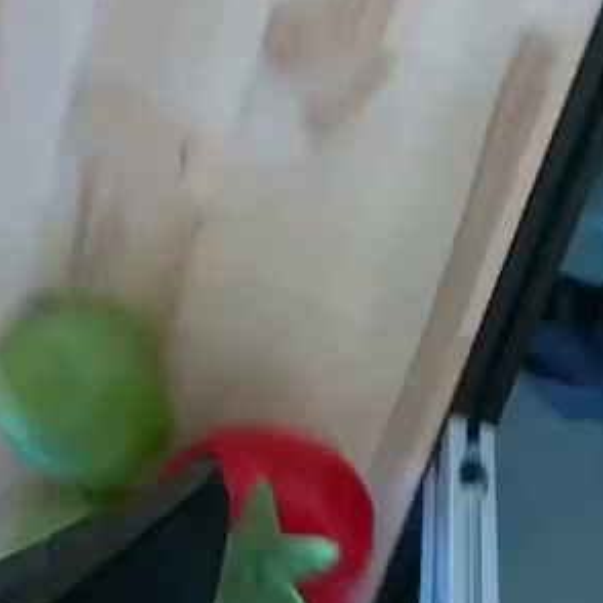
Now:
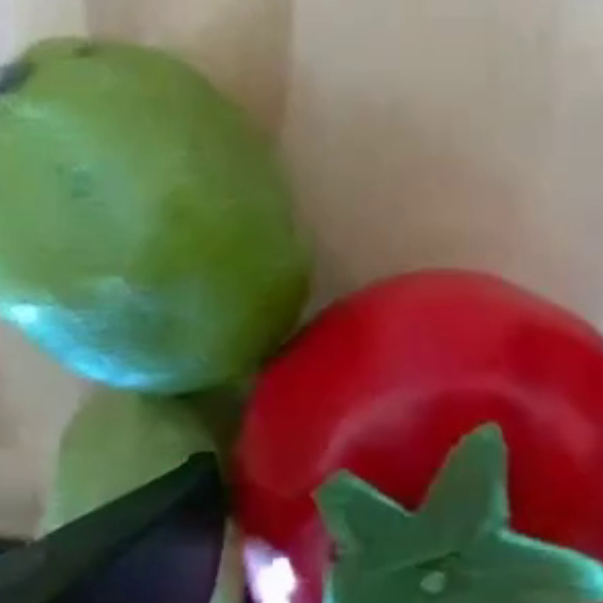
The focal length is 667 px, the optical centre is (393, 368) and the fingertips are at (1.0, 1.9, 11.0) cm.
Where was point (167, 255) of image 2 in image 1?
[106, 404]
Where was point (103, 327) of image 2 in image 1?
[57, 438]
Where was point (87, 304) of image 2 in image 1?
[55, 424]
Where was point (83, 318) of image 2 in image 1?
[49, 432]
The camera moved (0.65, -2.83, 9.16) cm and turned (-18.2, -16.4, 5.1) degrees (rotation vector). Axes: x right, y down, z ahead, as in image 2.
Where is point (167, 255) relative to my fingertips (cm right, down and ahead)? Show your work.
In image 1: (106, 404)
Lens distortion: small
With the camera's turn undone = (106, 404) rotated by (18.2, 16.4, -5.1) degrees = (304, 209)
Parallax in x = 304 - 167 = 137 px
Pixels from centre = 304 - 393 = -89 px
Depth = (focal length * move right - pixels from centre * move ahead) / parallax = (667 * 0.65 - (-89) * 9.16) / 137 = (433.55 - (-815.24)) / 137 = 1248.79 / 137 = 9.1 cm
Right of the camera = (x - centre x) * depth / focal length = (167 - 393) * 9.1 / 667 = -3.1 cm
Down from the camera = (y - centre y) * depth / focal length = (255 - 368) * 9.1 / 667 = -1.5 cm
From the fingertips = (right, down, depth) - fingertips = (-3.1, -1.5, 9.1) - (1.0, 1.9, 11.0) = (-4.1, -3.4, -1.9) cm
Would the fingertips close on that exact spot? no
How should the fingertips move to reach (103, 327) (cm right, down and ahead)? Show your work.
In image 1: (57, 438)
Lens distortion: small
With the camera's turn undone = (57, 438) rotated by (18.2, 16.4, -5.1) degrees = (268, 245)
Parallax in x = 268 - 103 = 165 px
Pixels from centre = 268 - 393 = -125 px
Depth = (focal length * move right - pixels from centre * move ahead) / parallax = (667 * 0.65 - (-125) * 9.16) / 165 = (433.55 - (-1145)) / 165 = 1578.55 / 165 = 9.6 cm
Right of the camera = (x - centre x) * depth / focal length = (103 - 393) * 9.6 / 667 = -4.2 cm
Down from the camera = (y - centre y) * depth / focal length = (327 - 368) * 9.6 / 667 = -0.6 cm
From the fingertips = (right, down, depth) - fingertips = (-4.2, -0.6, 9.6) - (1.0, 1.9, 11.0) = (-5.2, -2.5, -1.4) cm
Would the fingertips close on that exact spot? no
